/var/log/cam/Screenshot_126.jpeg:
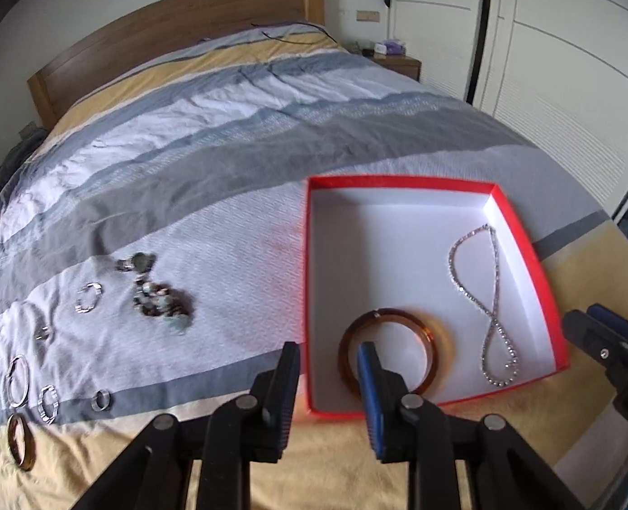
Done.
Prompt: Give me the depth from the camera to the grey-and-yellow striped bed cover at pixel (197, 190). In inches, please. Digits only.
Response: 12.9

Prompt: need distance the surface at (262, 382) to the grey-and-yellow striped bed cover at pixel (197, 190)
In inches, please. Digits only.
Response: 12.0

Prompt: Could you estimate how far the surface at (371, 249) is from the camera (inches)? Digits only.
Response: 9.9

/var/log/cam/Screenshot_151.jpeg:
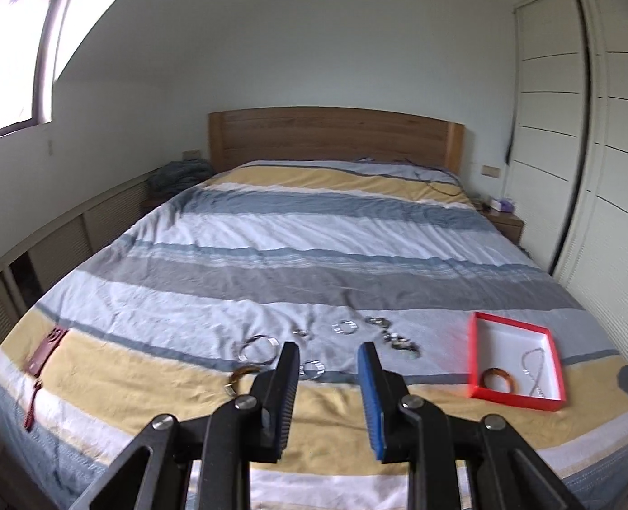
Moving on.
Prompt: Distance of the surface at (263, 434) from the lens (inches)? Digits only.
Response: 2.5

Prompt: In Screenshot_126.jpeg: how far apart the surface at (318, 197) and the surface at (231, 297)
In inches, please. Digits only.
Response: 5.0

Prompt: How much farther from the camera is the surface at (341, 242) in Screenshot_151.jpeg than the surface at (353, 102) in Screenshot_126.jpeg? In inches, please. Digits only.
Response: 15.7

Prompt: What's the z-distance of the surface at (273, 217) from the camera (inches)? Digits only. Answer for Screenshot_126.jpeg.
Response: 11.2

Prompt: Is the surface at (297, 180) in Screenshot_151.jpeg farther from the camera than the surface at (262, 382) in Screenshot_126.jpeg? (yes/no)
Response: yes

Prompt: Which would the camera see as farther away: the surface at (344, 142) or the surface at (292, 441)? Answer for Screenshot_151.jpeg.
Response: surface at (344, 142)

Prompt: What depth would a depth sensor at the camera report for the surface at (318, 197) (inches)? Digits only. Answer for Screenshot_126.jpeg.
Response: 10.6

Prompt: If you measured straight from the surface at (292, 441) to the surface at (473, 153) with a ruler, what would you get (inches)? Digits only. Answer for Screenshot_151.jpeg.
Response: 87.8

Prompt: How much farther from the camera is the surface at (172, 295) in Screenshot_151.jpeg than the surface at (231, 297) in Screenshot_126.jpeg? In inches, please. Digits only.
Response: 15.1

